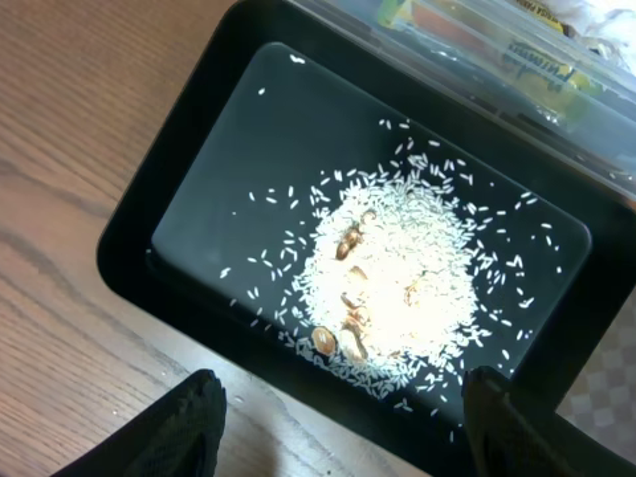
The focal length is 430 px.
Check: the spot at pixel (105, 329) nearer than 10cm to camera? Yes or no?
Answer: no
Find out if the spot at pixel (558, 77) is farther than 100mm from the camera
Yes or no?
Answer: yes
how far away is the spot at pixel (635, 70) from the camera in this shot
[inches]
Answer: I'd estimate 8.8in.
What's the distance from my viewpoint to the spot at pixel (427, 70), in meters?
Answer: 0.255m or so.
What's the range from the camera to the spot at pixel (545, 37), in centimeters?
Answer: Depth: 16.3cm.
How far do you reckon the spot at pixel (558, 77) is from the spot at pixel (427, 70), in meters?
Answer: About 0.081m apart.
